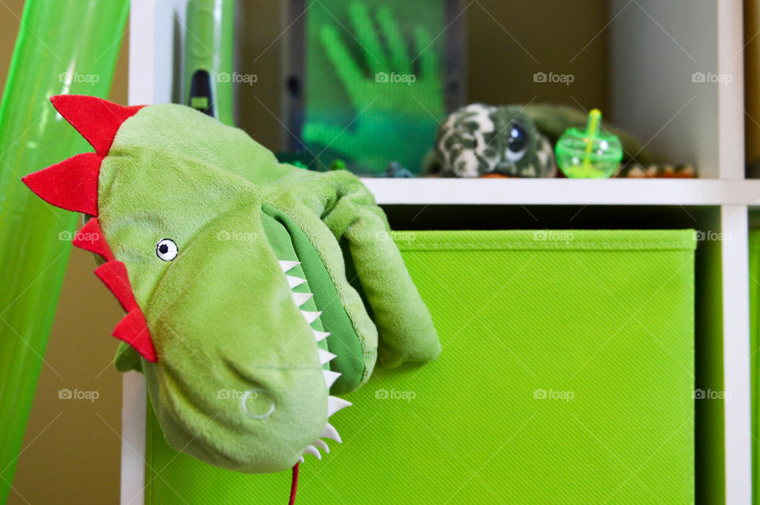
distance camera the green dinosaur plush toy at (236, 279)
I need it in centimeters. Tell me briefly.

Roughly 46.6 cm from the viewpoint.

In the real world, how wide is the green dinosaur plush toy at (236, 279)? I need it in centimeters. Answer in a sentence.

It measures about 16.0 cm.

